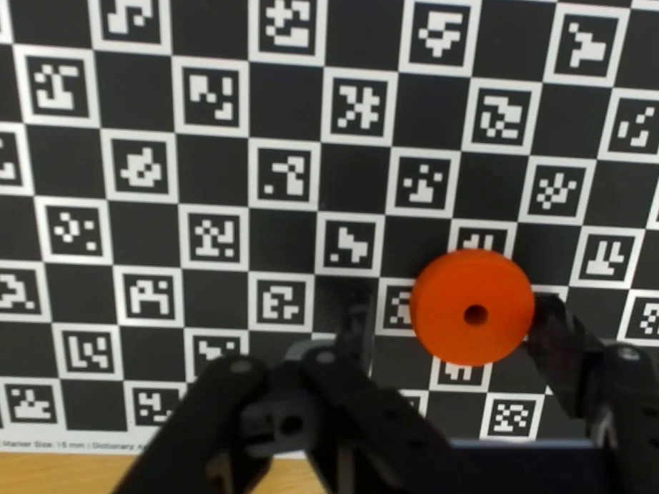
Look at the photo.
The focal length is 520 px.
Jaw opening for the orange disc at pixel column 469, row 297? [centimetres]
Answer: roughly 3.7 centimetres
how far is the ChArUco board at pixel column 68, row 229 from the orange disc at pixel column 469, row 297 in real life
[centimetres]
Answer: roughly 11.8 centimetres
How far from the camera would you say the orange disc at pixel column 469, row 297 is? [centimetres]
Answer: roughly 15.4 centimetres
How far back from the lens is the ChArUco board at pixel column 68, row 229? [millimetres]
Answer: roughly 152 millimetres
